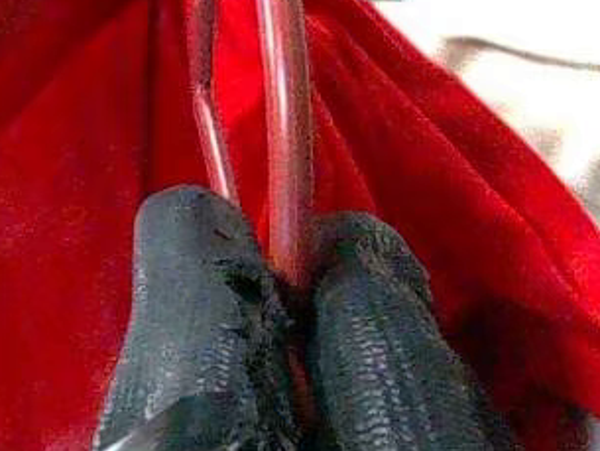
the spot at pixel (174,211) range from camera: 82 millimeters
depth reading for the spot at pixel (321,373): 71 millimeters
deeper of the spot at pixel (140,398) and the spot at pixel (313,258): the spot at pixel (313,258)
more remote of the spot at pixel (292,213) and the spot at pixel (561,257): the spot at pixel (561,257)
the spot at pixel (197,205) ↔ the spot at pixel (174,211) distance: 3 millimeters
range to the spot at pixel (197,205): 83 millimeters
the spot at pixel (140,398) distance from the spot at pixel (313,258): 27 millimeters
